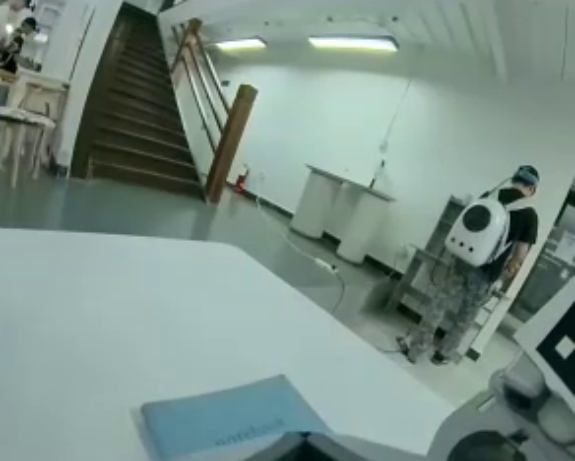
Find the real distance, not the image one, between the notebook seen at (233, 420) and the spot at pixel (390, 215). (Unit: m)
Answer:
3.07m
Estimate the distance that separates the spot at pixel (306, 107) and the spot at pixel (514, 404). (Unit: m)
Answer:
4.16m
What depth does the camera see the notebook seen at (233, 420) at? (Unit: m)
Answer:
0.21m
From this vantage point, how far off is the spot at pixel (85, 111)? (Unit: m)
Answer:
2.04m
What's the distance to the spot at pixel (426, 85) from the camera position? (Unit: m)
Answer:
2.94m
